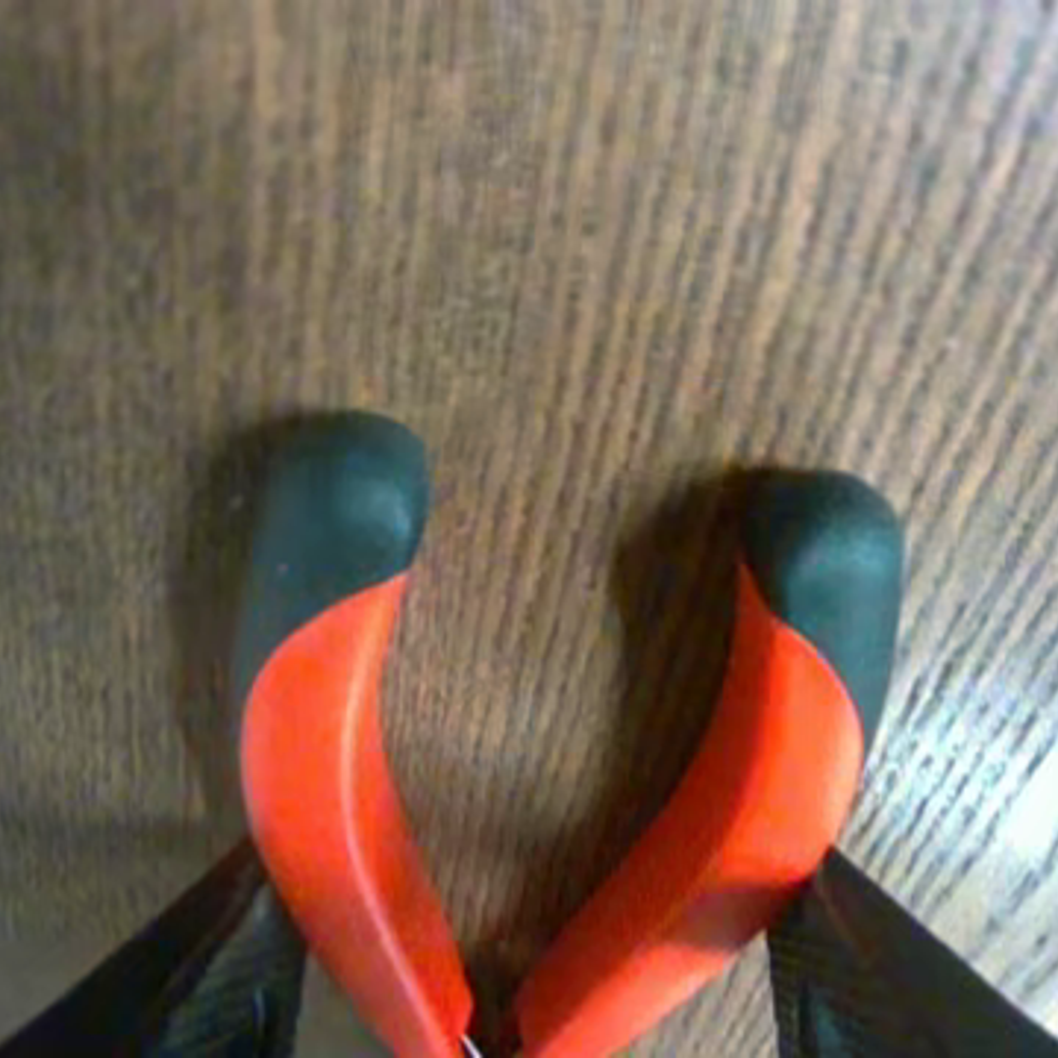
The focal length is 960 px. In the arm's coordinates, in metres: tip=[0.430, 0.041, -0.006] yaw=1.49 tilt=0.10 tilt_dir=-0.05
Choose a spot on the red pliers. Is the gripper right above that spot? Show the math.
Red pliers: at (721, 865)
Spot straight below the gripper: (524, 854)
Gap right in the image ~ 0.017 m
Gap up in the image ~ 0.010 m
Image right, in the arm's axes = (cos(yaw), sin(yaw)) = (cos(1.49), sin(1.49)) = (0.081, 0.997)
Image up, in the arm's axes = (-sin(yaw), cos(yaw)) = (-0.997, 0.081)
Move = gap right * image right + gap up * image up = 0.017 * (0.081, 0.997) + 0.010 * (-0.997, 0.081) = (-0.009, 0.018) m
Goal = tip + move = (0.430, 0.041) + (-0.009, 0.018) = (0.421, 0.059) m
Distance to move = sqrt((-0.009)**2 + 0.018**2) = 0.02012 m
Lined up (within 0.02 m)? 0.02012 >= 0.02, so no
